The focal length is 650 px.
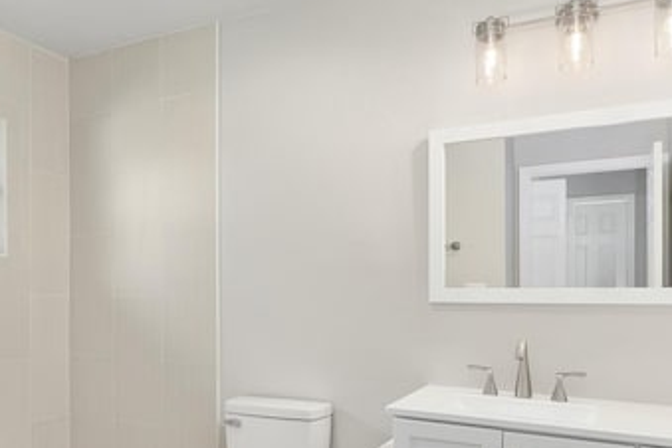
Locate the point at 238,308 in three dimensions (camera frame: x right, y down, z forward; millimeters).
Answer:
(-416, 360, 2730)

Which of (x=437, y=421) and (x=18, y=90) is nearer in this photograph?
(x=437, y=421)

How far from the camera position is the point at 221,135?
2.83m

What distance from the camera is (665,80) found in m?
2.21

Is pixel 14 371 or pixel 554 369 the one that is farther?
pixel 14 371

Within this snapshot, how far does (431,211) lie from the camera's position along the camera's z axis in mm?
2415

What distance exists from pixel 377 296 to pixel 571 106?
91cm

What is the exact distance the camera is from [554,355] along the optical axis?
2.24 metres

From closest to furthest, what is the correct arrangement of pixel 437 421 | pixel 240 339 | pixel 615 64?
pixel 437 421 → pixel 615 64 → pixel 240 339

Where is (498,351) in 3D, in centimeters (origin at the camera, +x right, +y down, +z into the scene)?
(55, 45, 230)

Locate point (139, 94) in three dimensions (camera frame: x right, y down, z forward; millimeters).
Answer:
(-905, -592, 2987)

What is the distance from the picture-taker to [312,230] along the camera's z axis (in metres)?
2.63

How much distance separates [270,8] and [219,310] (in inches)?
49.9

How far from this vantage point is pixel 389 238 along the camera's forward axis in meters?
2.50

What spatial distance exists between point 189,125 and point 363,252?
0.99 meters

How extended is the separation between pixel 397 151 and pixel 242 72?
781mm

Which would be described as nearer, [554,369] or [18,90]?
[554,369]

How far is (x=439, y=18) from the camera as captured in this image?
2.52m

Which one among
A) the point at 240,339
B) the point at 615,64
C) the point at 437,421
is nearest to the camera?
the point at 437,421

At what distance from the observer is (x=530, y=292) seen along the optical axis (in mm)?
2273

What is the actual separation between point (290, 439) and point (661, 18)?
184 cm

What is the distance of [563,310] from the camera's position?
2.24 m

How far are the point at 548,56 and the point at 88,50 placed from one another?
2.02 meters
